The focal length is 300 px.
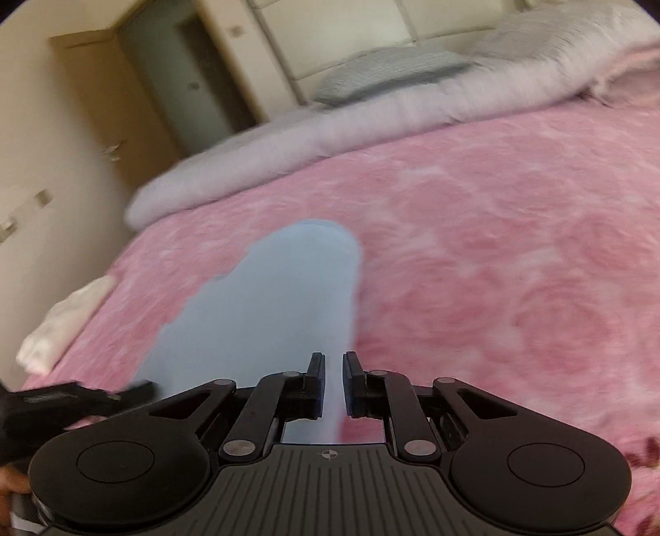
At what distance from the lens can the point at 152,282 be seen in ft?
1.939

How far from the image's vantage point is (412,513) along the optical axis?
40 millimetres

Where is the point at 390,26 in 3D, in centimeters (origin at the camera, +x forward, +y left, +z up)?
(141.6, -40.4, 165.9)

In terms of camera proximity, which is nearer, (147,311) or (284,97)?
(147,311)

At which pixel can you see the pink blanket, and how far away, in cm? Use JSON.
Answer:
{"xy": [495, 267], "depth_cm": 25.4}

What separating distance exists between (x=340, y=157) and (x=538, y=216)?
490 mm

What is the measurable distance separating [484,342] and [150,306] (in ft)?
1.758

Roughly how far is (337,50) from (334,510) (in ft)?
7.250

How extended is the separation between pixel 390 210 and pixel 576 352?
0.310 meters

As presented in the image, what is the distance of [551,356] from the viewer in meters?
0.166

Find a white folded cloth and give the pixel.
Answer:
(62,326)

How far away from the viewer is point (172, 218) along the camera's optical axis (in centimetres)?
91.5

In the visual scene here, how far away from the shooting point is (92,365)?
1.372ft

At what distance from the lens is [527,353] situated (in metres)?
0.178

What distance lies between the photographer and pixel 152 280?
1.983 ft

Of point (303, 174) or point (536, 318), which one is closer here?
point (536, 318)

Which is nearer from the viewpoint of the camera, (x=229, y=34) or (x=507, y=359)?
(x=507, y=359)

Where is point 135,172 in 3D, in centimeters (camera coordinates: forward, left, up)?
(163.1, 125.2, 73.9)

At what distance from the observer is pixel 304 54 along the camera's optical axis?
162.4cm
